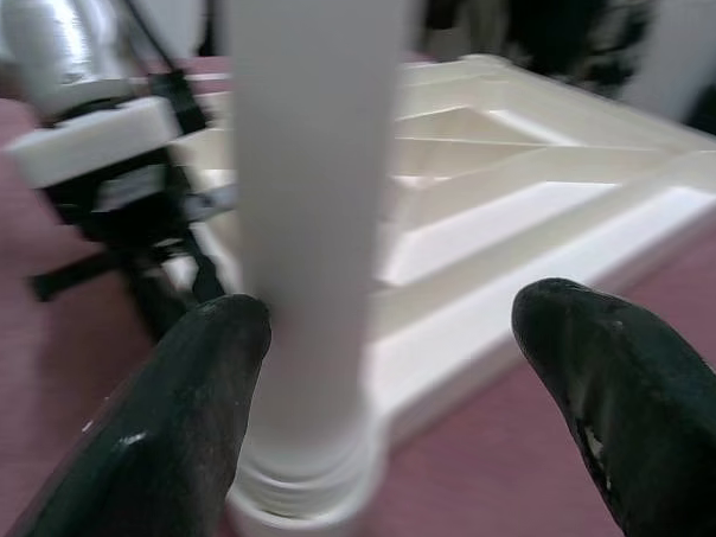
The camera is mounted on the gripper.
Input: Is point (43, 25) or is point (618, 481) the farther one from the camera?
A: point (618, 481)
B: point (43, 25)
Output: B
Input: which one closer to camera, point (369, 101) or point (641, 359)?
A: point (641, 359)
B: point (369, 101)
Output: A
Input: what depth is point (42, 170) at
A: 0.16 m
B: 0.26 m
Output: A
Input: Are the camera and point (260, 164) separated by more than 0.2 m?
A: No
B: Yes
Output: A
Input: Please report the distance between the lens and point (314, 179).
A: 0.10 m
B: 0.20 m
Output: A
